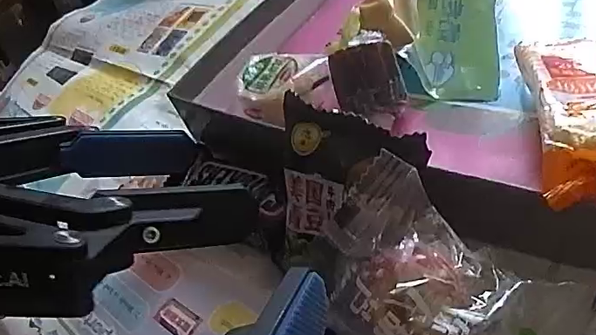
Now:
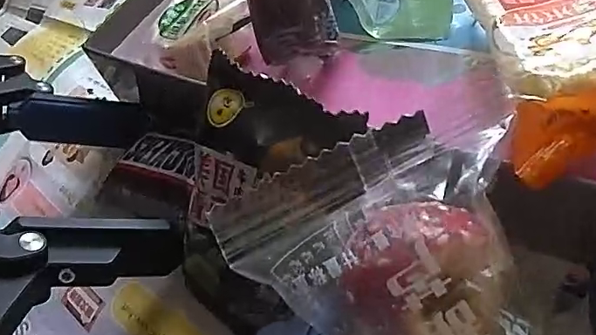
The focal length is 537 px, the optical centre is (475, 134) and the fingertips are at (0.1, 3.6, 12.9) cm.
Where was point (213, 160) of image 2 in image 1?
[304, 181]
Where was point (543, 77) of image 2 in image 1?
[572, 133]
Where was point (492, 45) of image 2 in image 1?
[537, 104]
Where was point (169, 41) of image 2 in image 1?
[256, 95]
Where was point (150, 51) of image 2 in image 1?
[234, 102]
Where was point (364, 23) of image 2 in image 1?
[425, 85]
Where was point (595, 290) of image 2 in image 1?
out of view
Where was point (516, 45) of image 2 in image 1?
[555, 105]
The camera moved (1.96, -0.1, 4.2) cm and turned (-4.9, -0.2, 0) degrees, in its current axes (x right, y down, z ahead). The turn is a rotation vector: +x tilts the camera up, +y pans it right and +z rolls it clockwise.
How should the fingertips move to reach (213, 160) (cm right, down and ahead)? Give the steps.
Match in image 1: (304, 181)
Lens distortion: too large to triangulate
Estimated depth ≈ 11.6 cm
Right of the camera ≈ -6.2 cm
Down from the camera ≈ 0.6 cm
From the fingertips = (right, down, depth) - fingertips = (-6.2, 0.6, 11.6) - (0.1, 3.6, 12.9) = (-6.3, -3.0, -1.3) cm
Between the fingers? no
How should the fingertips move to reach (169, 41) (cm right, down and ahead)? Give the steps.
Match in image 1: (256, 95)
Lens distortion: too large to triangulate
Estimated depth ≈ 17.3 cm
Right of the camera ≈ -11.3 cm
Down from the camera ≈ -3.4 cm
From the fingertips = (right, down, depth) - fingertips = (-11.3, -3.4, 17.3) - (0.1, 3.6, 12.9) = (-11.4, -7.0, 4.4) cm
Between the fingers? no
